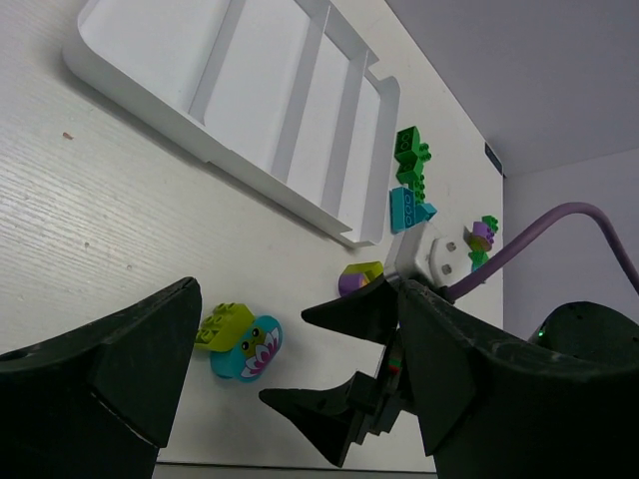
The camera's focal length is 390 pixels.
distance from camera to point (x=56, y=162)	27.6 cm
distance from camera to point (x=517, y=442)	6.4 cm
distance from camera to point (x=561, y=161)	93.4 cm
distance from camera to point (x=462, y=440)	8.5 cm
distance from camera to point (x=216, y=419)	33.8 cm
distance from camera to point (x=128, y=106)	30.9 cm
